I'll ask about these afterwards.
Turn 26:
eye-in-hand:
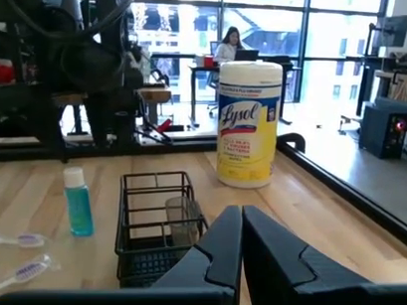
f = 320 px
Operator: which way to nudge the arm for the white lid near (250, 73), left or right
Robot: right
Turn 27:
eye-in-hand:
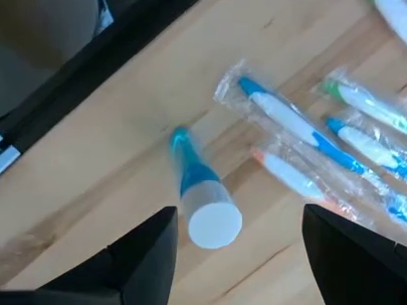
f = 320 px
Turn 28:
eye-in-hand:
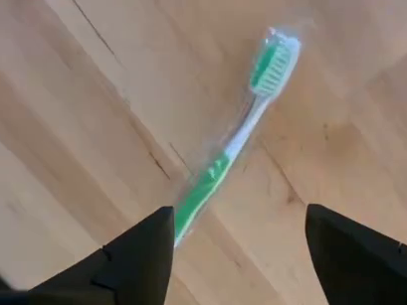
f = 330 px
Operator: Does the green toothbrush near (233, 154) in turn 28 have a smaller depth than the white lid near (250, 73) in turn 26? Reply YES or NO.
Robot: YES
